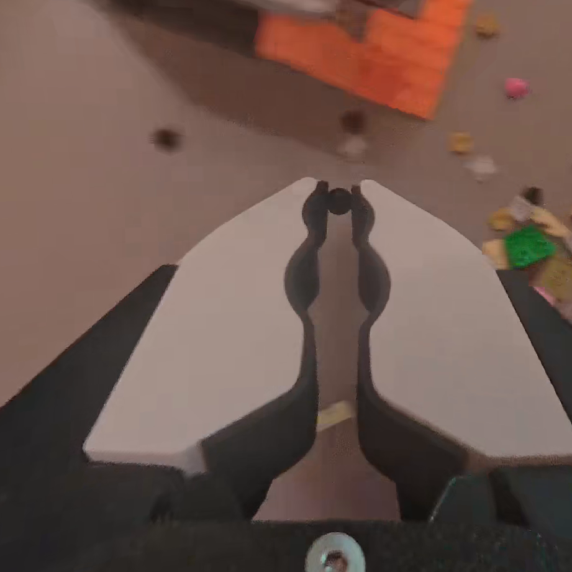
<question>Where along the depth axis is the surface at (170, 380), counting from the camera?
[1] 39 mm [2] 77 mm [3] 20 mm</question>
<answer>2</answer>
<question>For this image, determine the depth of the surface at (48, 193).
[1] 192 mm [2] 89 mm [3] 411 mm [4] 882 mm</question>
<answer>1</answer>
<question>what depth is the surface at (371, 126) at
[1] 128 mm [2] 182 mm</question>
<answer>2</answer>
